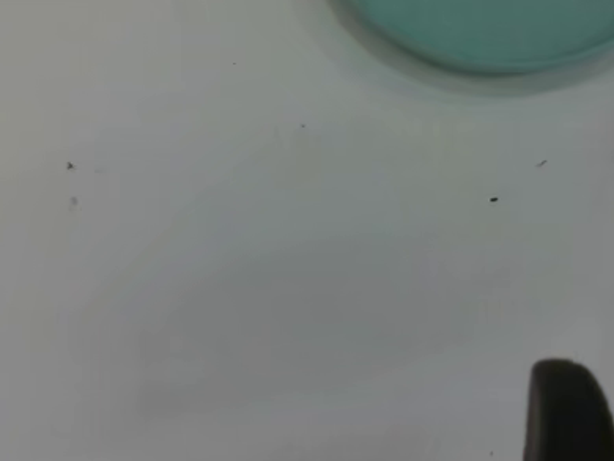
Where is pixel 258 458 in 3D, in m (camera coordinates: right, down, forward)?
(-0.020, 0.099, 0.424)

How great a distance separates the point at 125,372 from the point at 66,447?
0.130 feet

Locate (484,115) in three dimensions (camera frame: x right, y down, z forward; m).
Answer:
(0.090, -0.059, 0.484)

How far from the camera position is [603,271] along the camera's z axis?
0.443m

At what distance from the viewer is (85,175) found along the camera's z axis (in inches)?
19.36

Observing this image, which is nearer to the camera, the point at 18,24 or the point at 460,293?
the point at 460,293

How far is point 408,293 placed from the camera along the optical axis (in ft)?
1.470

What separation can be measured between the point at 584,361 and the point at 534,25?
0.183 metres

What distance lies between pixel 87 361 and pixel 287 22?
0.205m

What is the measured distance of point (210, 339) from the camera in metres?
0.449

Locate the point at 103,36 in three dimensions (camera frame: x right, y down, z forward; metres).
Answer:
(-0.108, -0.104, 0.526)

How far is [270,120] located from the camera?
495 mm

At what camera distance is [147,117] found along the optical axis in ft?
1.651

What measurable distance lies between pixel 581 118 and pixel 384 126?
3.92 inches

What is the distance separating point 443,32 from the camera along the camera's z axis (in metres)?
0.504

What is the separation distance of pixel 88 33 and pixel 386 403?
25.8cm

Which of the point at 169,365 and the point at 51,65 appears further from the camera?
the point at 51,65

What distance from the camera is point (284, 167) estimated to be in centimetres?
48.3

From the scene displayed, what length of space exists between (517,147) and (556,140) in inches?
0.79

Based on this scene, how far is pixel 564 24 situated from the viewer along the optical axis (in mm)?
499

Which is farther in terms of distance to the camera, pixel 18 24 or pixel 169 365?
pixel 18 24
